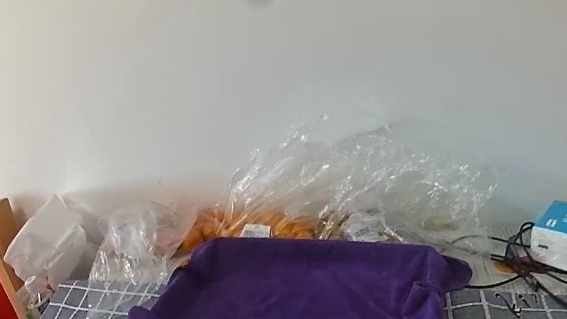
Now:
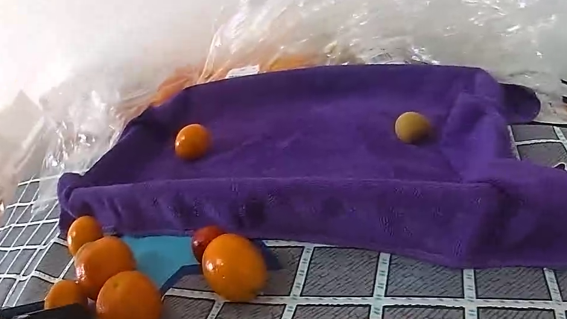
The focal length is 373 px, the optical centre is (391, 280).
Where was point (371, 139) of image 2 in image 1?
[358, 305]
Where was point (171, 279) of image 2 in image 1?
out of view
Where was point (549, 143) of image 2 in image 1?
[473, 306]
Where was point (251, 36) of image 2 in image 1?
[261, 195]
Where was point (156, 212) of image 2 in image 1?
out of view
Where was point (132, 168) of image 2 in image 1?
[183, 306]
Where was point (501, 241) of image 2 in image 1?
out of view
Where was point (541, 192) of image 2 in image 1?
out of view
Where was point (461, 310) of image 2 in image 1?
out of view
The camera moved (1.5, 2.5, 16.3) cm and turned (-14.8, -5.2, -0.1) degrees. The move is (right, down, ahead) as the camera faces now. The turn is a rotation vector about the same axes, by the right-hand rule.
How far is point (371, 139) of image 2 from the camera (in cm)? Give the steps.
Match in image 1: (358, 305)
Lens distortion: too large to triangulate
Depth ~ 26.4 cm
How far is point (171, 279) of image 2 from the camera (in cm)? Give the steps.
Match in image 1: out of view, so can't triangulate
Depth ~ 19.4 cm
